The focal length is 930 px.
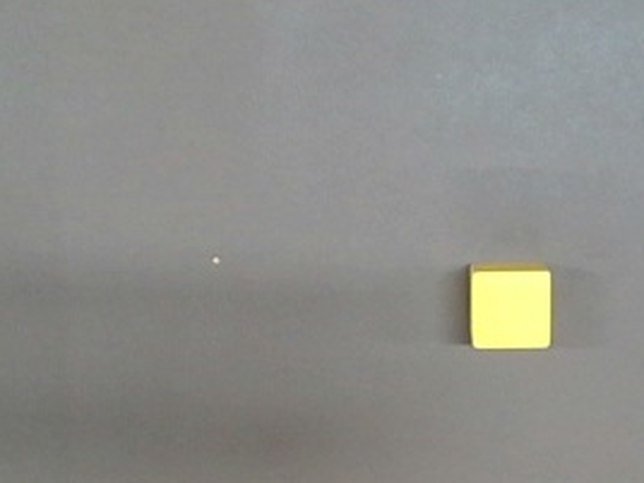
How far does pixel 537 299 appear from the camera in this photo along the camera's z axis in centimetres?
58.2

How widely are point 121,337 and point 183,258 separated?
73mm

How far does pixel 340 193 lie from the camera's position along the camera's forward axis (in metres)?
0.632

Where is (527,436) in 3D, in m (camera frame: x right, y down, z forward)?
(0.144, 0.136, 0.632)

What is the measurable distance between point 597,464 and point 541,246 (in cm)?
15.9

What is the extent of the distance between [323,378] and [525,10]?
27.6 centimetres

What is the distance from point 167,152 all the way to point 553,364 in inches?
11.75

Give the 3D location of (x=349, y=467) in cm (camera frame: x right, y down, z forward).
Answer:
(2.0, 16.1, 65.0)

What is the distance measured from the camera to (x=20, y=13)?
64.6cm

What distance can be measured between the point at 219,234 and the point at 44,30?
6.88 inches

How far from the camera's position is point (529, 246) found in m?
0.620

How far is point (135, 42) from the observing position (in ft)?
2.094

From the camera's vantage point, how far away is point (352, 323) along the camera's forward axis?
640mm

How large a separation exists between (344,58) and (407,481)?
0.958ft

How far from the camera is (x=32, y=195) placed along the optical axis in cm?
65.7

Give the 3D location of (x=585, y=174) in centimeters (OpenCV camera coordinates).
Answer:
(17.3, -4.4, 61.2)

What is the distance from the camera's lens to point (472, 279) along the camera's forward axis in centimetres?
59.1

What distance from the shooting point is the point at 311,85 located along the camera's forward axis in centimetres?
62.7
